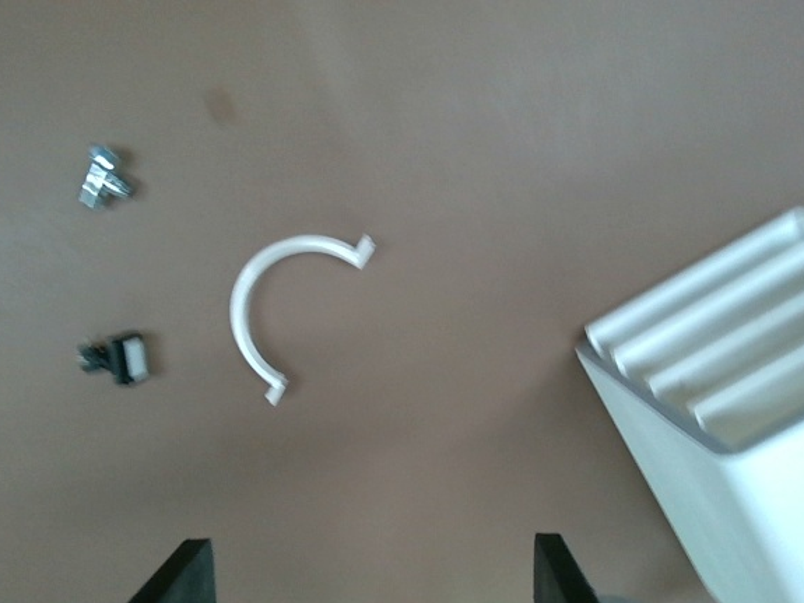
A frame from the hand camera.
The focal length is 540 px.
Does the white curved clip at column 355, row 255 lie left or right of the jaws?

Aligning the TCP with the white curved clip at column 355, row 255 requires a shift to the left.

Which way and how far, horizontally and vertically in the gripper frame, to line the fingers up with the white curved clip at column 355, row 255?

To center the white curved clip at column 355, row 255 on the tool axis, the gripper moves 0.046 metres to the left and 0.115 metres up.

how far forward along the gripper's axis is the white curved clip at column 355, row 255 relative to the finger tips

Only counting the approach direction, the white curved clip at column 355, row 255 is forward of the fingertip plane by 0.388 metres.

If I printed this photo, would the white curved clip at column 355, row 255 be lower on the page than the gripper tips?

No.

